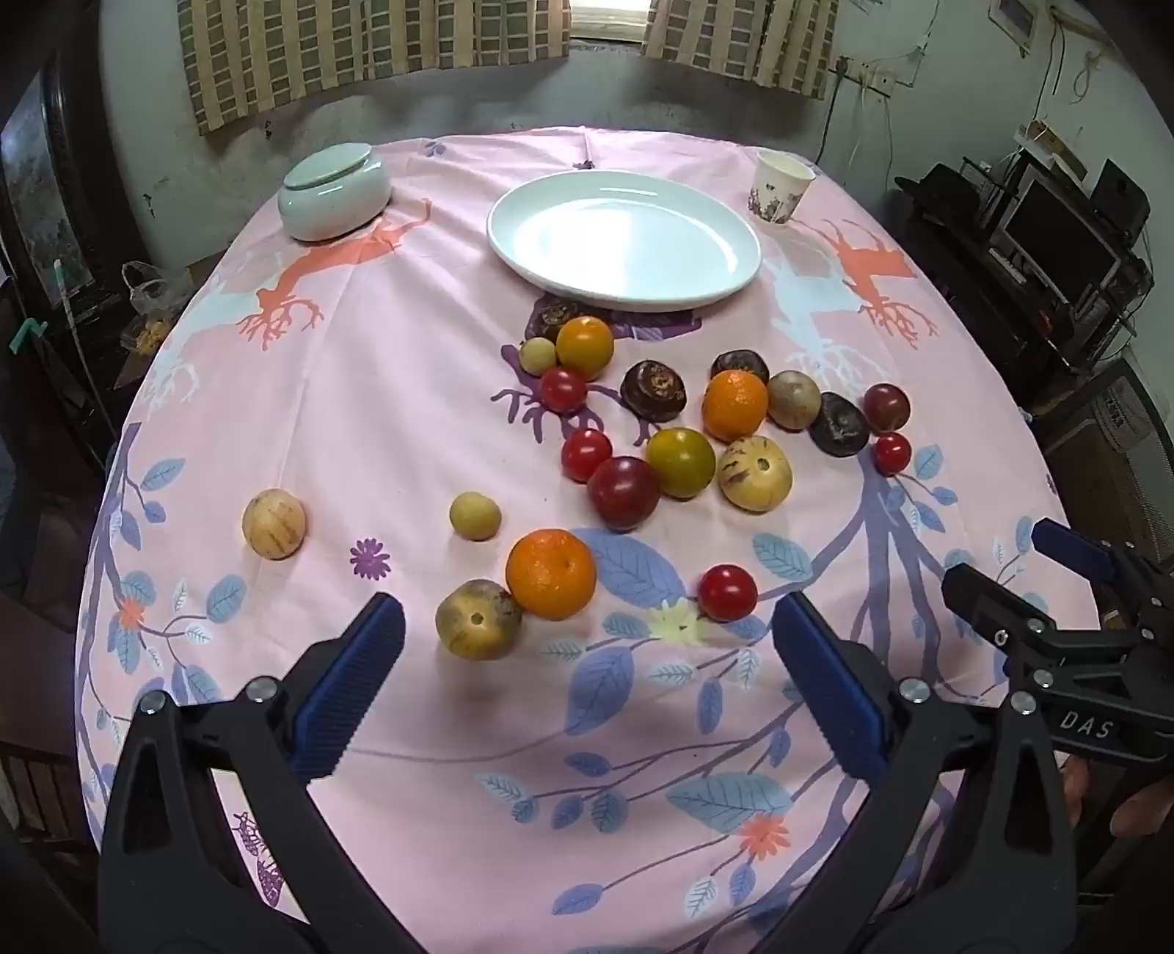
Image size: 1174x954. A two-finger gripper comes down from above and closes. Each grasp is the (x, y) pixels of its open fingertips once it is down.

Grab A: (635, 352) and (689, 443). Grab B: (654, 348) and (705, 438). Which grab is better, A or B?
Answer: A

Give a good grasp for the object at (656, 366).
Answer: [[649, 355], [649, 443]]

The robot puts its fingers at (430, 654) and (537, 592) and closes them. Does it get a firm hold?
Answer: No

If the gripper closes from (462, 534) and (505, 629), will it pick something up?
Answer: No

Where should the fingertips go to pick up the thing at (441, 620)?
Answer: [[489, 553], [546, 648]]

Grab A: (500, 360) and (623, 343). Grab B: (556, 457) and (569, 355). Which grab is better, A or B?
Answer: A

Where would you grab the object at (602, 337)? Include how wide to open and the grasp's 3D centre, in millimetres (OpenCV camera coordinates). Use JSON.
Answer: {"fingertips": [[510, 345], [609, 401]], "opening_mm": 84, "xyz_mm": [-21, -65, 301]}

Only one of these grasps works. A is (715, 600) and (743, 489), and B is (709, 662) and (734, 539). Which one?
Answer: B

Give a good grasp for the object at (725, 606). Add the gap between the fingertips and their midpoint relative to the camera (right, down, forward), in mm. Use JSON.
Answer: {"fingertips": [[694, 558], [748, 636]], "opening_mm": 54, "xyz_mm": [74, 72, 234]}

